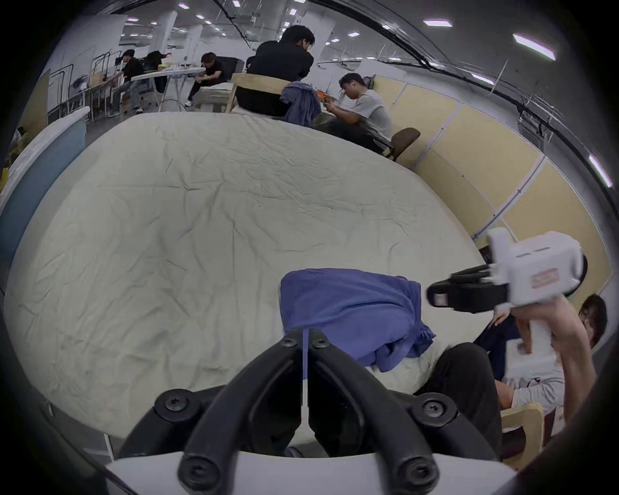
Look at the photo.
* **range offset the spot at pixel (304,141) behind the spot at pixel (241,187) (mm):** 330
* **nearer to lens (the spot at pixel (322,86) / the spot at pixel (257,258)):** spot at pixel (257,258)
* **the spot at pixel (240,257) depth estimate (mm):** 282
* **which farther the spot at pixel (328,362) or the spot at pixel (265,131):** spot at pixel (265,131)
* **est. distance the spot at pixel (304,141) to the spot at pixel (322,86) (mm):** 6650
